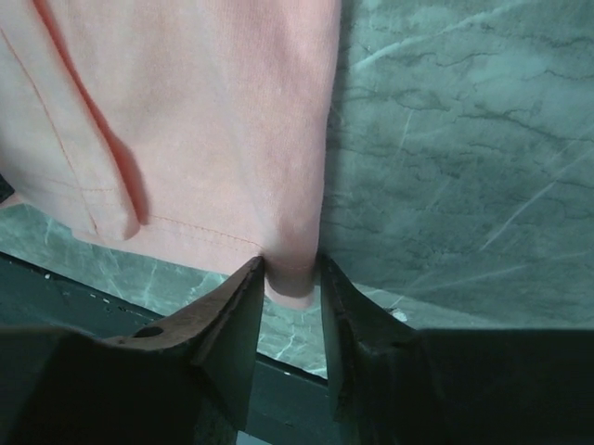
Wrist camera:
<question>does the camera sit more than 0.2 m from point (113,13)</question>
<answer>no</answer>
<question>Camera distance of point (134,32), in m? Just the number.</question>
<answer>0.106</answer>
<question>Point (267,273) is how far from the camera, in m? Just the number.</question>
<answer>0.150</answer>
